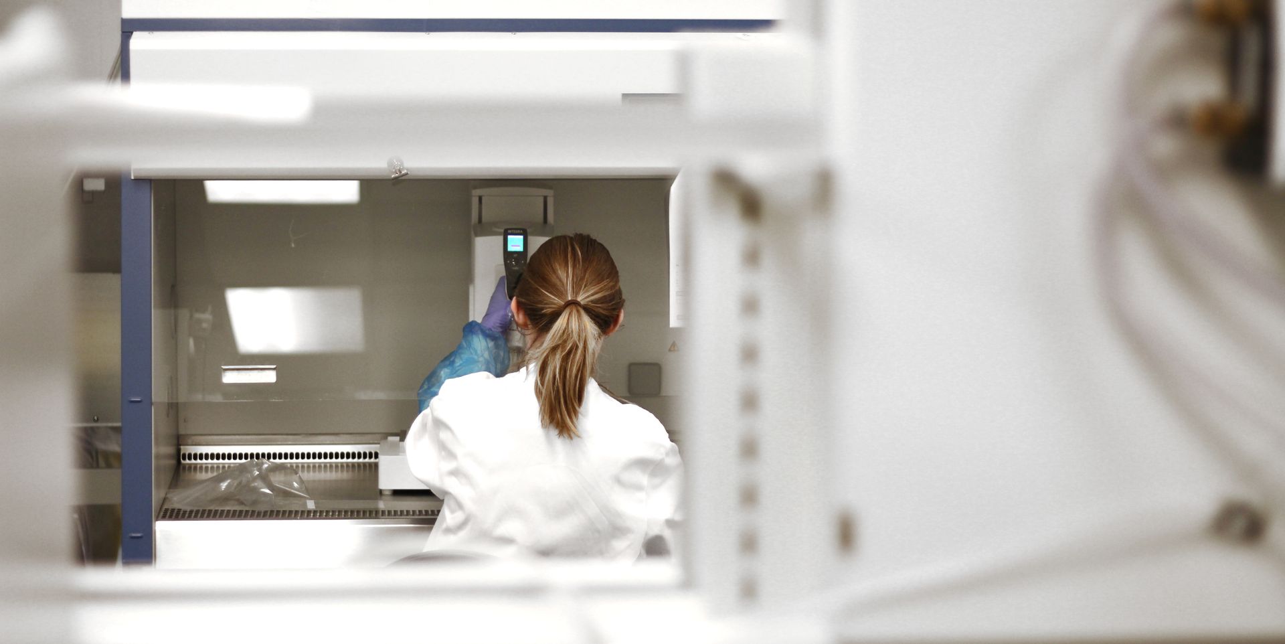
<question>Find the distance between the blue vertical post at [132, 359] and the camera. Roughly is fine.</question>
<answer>1.9 metres.</answer>
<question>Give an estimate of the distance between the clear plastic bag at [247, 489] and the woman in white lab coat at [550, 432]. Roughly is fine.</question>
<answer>0.8 metres.</answer>
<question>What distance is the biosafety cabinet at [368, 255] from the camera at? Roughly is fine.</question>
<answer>2.3 metres.</answer>
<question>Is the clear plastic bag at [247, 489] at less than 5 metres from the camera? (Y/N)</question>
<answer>Y.</answer>
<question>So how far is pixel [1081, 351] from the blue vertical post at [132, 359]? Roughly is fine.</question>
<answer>1.7 metres.</answer>
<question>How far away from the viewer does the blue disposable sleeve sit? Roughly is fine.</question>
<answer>2.1 metres.</answer>
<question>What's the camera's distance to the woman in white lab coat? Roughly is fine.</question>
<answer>1.7 metres.</answer>
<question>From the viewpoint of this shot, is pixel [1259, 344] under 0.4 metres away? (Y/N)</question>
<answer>N.</answer>
